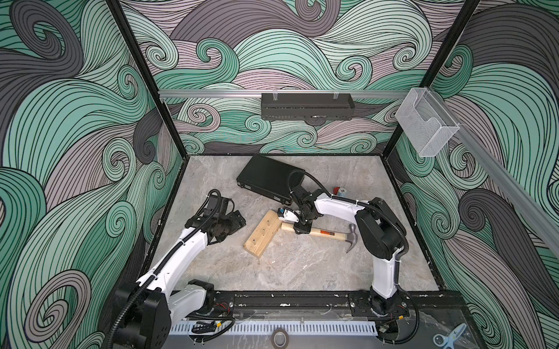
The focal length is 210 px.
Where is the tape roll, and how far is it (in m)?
(279, 336), 0.689 m
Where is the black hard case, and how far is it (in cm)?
(265, 175), 129.6 cm
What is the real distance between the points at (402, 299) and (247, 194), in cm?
74.8
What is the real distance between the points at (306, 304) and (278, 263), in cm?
17.1
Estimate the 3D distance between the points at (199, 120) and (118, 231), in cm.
62.0
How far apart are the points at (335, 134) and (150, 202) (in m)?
0.99
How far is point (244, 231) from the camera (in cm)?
93.4
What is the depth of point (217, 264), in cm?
84.3
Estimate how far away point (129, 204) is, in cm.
82.0
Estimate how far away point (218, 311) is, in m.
0.74
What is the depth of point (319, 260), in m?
0.85
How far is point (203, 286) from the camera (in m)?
0.66
